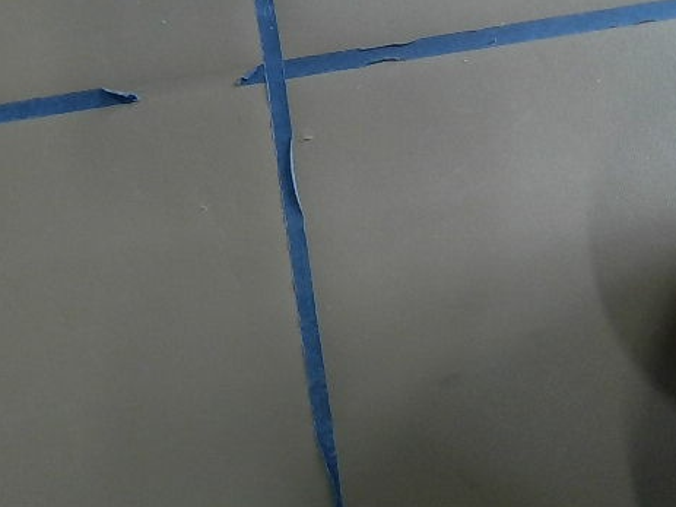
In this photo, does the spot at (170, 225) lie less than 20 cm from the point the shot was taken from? No
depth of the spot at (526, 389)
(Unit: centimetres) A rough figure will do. Approximately 35 cm
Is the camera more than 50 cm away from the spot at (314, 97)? No
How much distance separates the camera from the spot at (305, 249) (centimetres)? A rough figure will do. Approximately 35 cm
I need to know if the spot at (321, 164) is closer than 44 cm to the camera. Yes
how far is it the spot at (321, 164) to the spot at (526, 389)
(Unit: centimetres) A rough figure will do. Approximately 16 cm
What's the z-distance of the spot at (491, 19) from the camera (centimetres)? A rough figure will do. Approximately 34 cm
